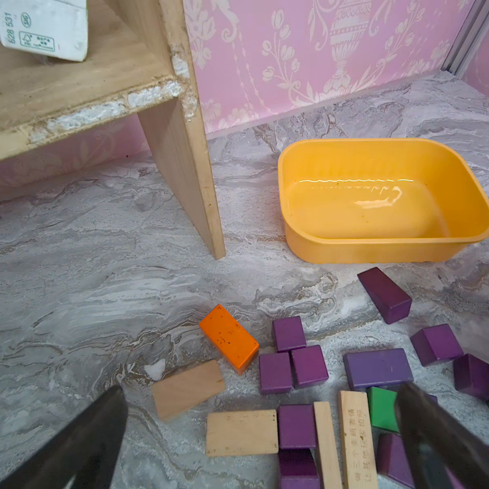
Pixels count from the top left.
### Looking at the picture, what's the actual width of the orange block @ column 236, row 343? Report lengths in centimetres.
3.0

### The yellow bin @ column 380, row 201 or the purple brick @ column 391, row 299: which one is nearer the camera?
purple brick

### How much length does the orange block @ column 236, row 343 have? Report lengths in centimetres.
6.2

### The yellow bin @ column 380, row 201 — how wide is it in reality? Report lengths in centimetres.
16.8

### What would you say the width of the purple brick @ column 391, row 299 is? Report lengths in centimetres.
3.3

